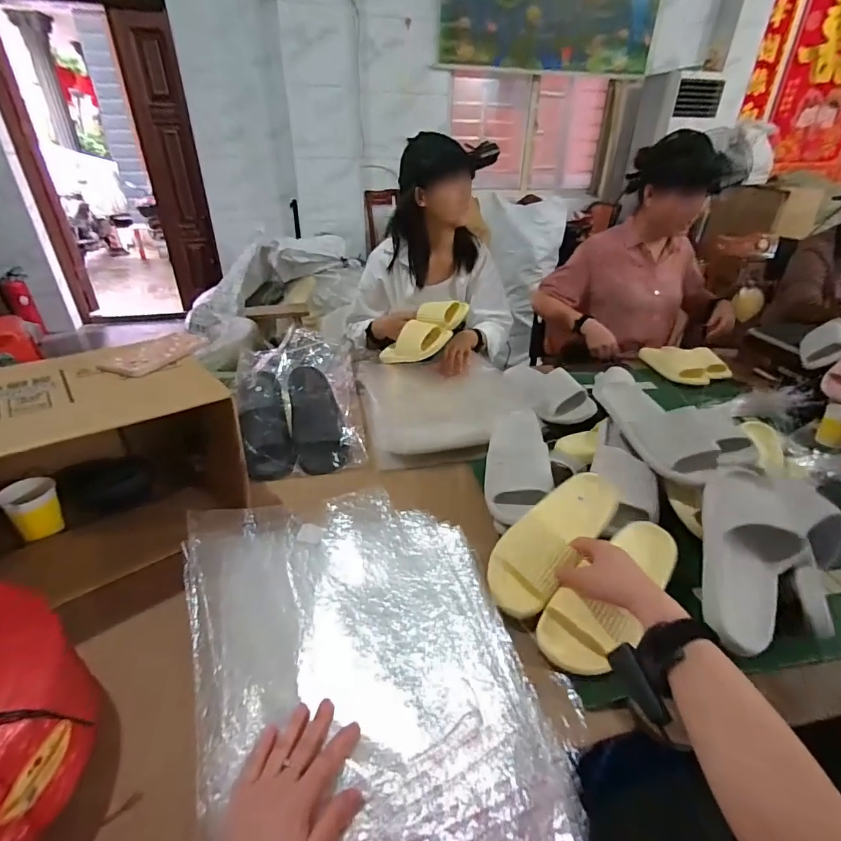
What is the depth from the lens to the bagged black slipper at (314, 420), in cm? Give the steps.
Edge pixels: (307, 365), (324, 474)
Real size across the line of sight ≈ 23.3 cm
Size in pixels = √((324 − 307)² + (474 − 365)²) = 110 px
Focal length ≈ 440 px
Depth = focal length × real size / size in pixels = 440 × 23.3 / 110 = 93.2 cm
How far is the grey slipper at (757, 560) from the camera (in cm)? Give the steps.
Edge pixels: (754, 471), (751, 657)
Real size across the line of sight ≈ 26.1 cm
Size in pixels = √((754 − 751)² + (657 − 471)²) = 186 px
Depth = focal length × real size / size in pixels = 440 × 26.1 / 186 = 61.7 cm
